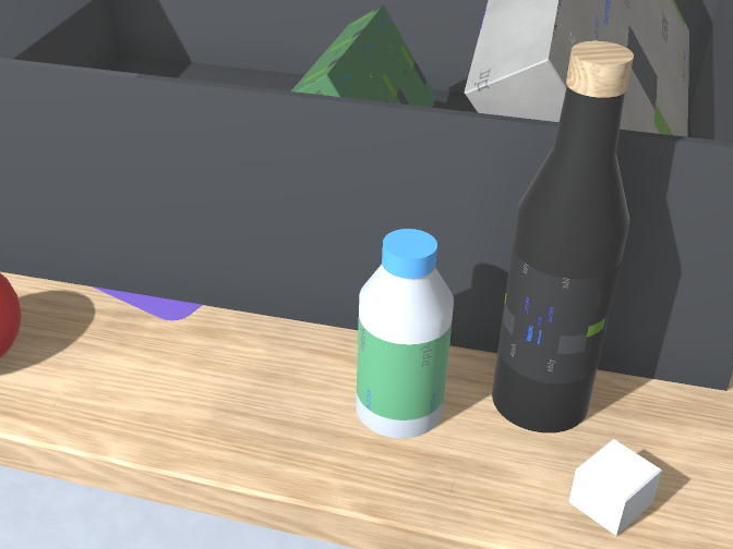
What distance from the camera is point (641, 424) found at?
1.971 feet

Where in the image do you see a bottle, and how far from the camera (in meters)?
(404, 339), 0.539 meters

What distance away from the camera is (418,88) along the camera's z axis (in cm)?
80.1

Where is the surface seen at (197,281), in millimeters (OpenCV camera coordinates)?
(-118, 5, 673)

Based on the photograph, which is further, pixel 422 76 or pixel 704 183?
pixel 422 76

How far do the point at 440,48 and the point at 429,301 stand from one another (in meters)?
0.48

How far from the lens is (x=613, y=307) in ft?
2.00

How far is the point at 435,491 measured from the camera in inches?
21.67

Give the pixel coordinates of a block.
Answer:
(614,486)

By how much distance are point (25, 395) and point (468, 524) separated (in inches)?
11.26

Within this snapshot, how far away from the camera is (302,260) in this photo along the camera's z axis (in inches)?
25.32

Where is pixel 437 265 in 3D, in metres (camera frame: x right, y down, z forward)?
(0.046, -0.006, 0.621)

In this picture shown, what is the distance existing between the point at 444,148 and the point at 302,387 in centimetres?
17.6

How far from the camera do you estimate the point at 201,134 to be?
604mm

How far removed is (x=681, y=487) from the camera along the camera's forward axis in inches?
22.04

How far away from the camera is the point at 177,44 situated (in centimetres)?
101.4

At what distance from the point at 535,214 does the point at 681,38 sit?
1.160 ft

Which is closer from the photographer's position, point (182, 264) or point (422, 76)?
point (182, 264)

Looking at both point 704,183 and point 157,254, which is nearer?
point 704,183
